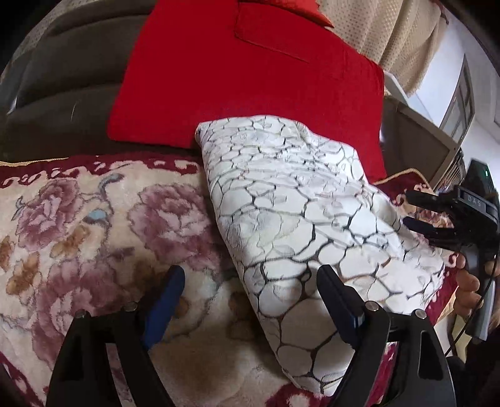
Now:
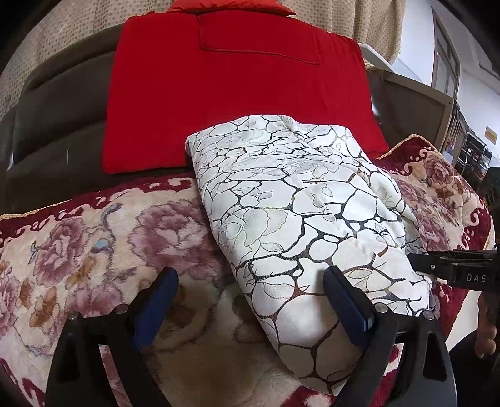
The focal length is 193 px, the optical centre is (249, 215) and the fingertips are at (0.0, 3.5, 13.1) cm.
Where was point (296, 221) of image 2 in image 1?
[307, 227]
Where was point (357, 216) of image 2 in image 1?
[361, 229]
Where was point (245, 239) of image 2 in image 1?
[258, 239]
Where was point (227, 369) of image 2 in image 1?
[217, 365]
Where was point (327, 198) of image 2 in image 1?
[337, 210]
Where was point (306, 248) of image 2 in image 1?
[315, 253]
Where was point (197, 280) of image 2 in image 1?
[196, 271]
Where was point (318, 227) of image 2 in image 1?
[327, 234]
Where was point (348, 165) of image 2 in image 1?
[353, 185]
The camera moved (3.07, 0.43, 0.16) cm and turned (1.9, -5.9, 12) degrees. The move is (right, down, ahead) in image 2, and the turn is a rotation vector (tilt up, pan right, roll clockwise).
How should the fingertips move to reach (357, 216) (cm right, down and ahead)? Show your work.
In image 1: (361, 229)
Lens distortion: too large to triangulate
Depth by eye ≈ 14.1 cm
Right of the camera ≈ 8.9 cm
Down from the camera ≈ 0.1 cm
Offset = (right, down, depth) - fingertips = (8.9, 0.1, 14.1) - (0.0, 3.5, 13.1) = (8.9, -3.4, 1.0) cm
Would the fingertips close on that exact spot? no
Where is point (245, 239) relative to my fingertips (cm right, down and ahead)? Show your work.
In image 1: (258, 239)
Lens distortion: small
Corrected for the turn = (258, 239) rotated by (-1.9, 5.9, -12) degrees = (284, 241)
Shift in x = 284 - 245 = 39 px
Pixels from centre = 284 - 249 = 35 px
Depth = (focal length × move right - pixels from centre × move ahead) / shift = (193 × 3.07 - 35 × 0.16) / 39 = (592.51 - 5.6) / 39 = 586.91 / 39 = 15.0 cm
Right of the camera = (x - centre x) × depth / focal length = (245 - 249) × 15.0 / 193 = -0.3 cm
Down from the camera = (y - centre y) × depth / focal length = (239 - 215) × 15.0 / 193 = 1.9 cm
Offset = (right, down, depth) - fingertips = (-0.3, 1.9, 15.0) - (0.0, 3.5, 13.1) = (-0.3, -1.6, 1.9) cm
Would the fingertips close on that exact spot? no
